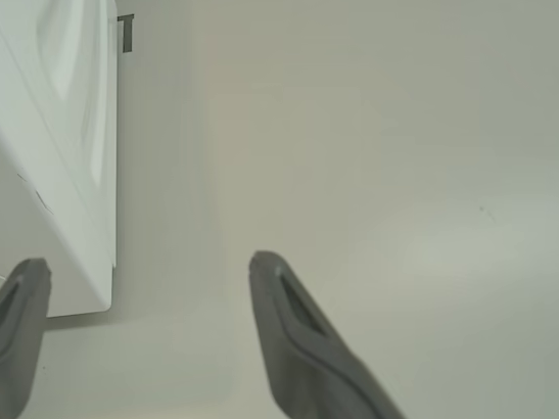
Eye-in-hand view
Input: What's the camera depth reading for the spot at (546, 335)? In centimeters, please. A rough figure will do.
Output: 40 centimeters
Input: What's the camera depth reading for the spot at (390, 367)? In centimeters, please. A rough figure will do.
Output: 39 centimeters
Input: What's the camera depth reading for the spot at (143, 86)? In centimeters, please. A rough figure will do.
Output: 55 centimeters
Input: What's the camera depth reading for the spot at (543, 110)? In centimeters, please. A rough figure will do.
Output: 52 centimeters
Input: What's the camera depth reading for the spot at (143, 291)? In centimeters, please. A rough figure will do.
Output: 41 centimeters
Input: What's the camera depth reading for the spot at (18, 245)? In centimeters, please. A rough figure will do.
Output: 27 centimeters
